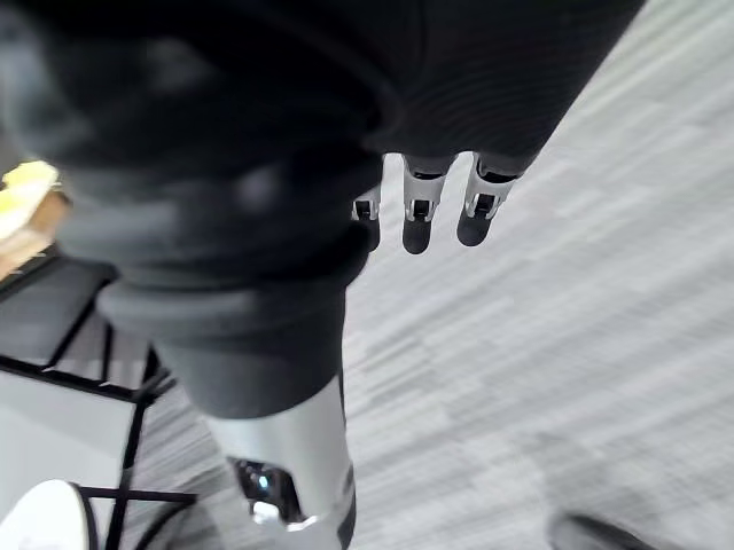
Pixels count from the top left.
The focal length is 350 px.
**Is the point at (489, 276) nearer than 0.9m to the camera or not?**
yes

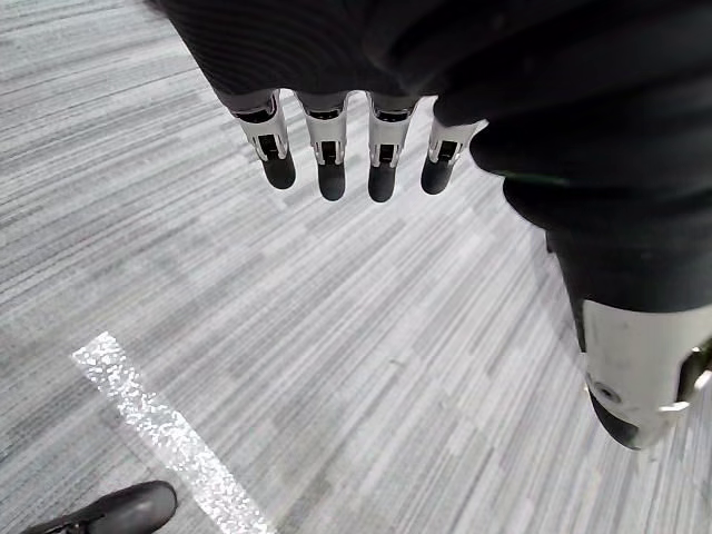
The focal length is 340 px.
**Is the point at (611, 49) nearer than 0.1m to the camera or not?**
yes

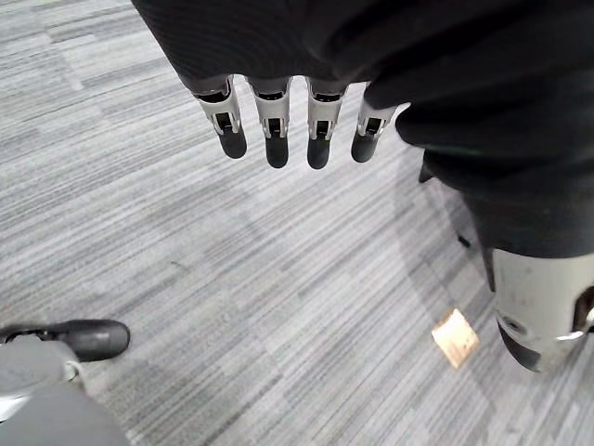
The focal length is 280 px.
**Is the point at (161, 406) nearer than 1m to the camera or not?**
yes

